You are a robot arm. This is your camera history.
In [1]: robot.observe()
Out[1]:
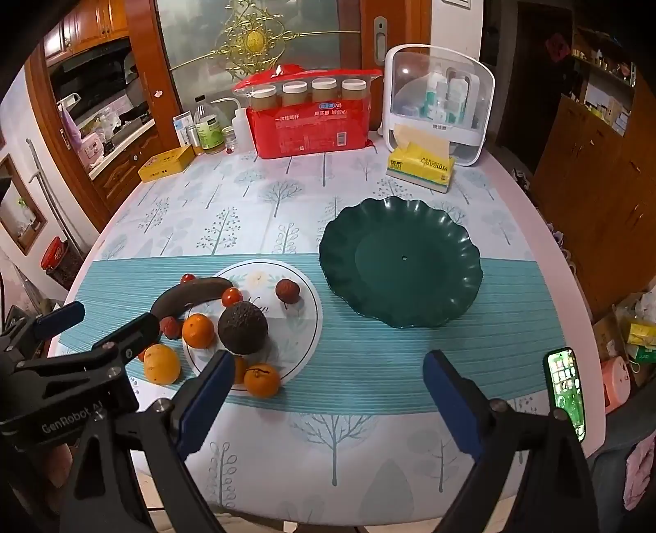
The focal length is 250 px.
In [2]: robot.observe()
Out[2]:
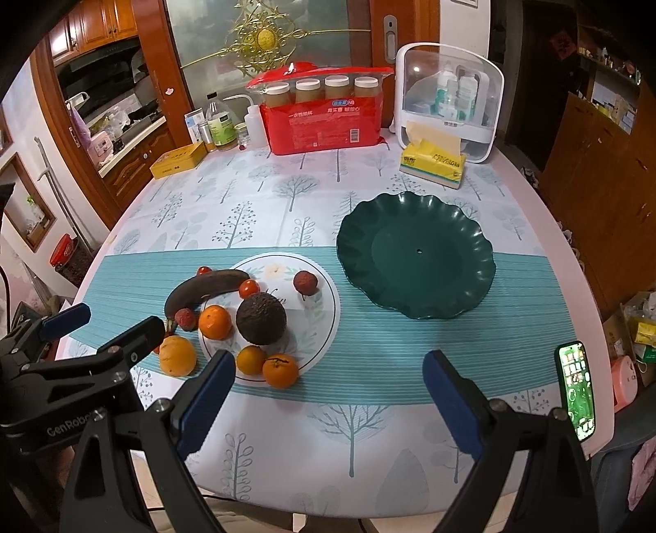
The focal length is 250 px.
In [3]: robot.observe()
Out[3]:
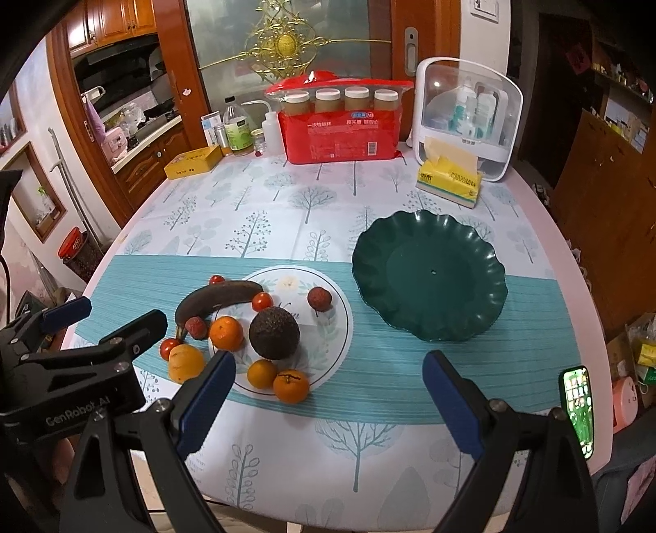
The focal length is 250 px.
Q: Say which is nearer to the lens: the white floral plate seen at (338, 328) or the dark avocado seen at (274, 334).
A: dark avocado
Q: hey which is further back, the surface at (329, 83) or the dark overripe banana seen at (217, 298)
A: surface at (329, 83)
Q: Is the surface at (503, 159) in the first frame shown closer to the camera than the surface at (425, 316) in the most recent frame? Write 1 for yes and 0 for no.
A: 0
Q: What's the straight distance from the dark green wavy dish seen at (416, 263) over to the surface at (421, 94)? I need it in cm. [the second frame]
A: 46.1
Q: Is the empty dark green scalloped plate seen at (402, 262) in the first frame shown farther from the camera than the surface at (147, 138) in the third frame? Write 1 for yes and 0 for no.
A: 0
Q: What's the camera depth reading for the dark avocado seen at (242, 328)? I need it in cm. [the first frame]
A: 25.5
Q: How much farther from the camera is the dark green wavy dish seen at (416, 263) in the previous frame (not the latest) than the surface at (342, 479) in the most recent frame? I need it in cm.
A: 13.6
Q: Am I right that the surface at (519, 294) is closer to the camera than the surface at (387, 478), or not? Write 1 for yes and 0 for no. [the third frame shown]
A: 0
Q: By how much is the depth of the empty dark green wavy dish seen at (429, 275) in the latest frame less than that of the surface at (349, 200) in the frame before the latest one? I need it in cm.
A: 9.4
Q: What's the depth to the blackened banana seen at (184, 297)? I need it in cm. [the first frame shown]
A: 30.9
